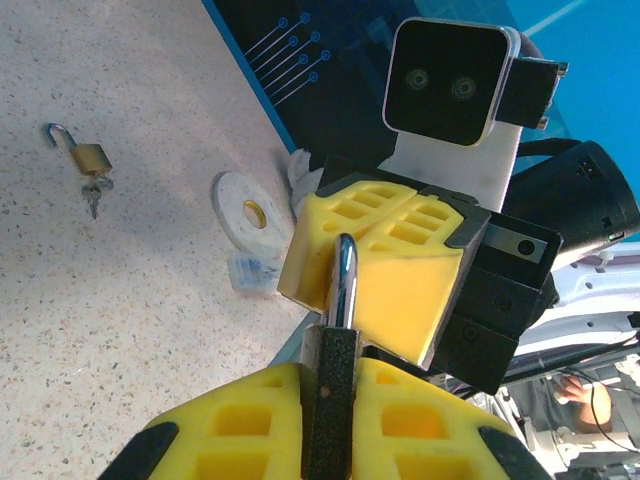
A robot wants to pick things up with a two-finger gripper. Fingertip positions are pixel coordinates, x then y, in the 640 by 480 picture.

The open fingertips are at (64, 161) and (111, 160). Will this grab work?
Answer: Yes

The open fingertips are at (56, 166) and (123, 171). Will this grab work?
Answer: Yes

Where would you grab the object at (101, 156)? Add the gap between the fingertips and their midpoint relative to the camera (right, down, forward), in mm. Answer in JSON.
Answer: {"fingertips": [[54, 167], [121, 161]], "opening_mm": 65, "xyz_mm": [-199, -65, 336]}

